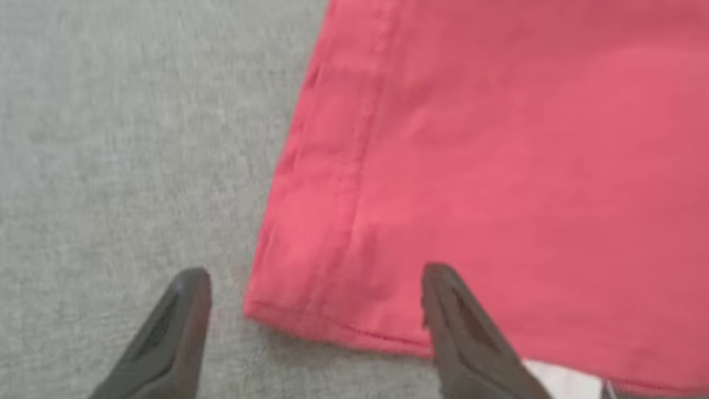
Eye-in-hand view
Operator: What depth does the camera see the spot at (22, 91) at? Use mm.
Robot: Estimated at 146 millimeters.
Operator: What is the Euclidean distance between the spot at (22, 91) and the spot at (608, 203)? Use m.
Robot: About 0.159 meters, straight-line.
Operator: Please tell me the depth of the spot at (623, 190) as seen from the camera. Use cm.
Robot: 14.1 centimeters or so.
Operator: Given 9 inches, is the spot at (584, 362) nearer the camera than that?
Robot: Yep.
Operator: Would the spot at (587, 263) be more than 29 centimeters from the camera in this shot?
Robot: Nope.
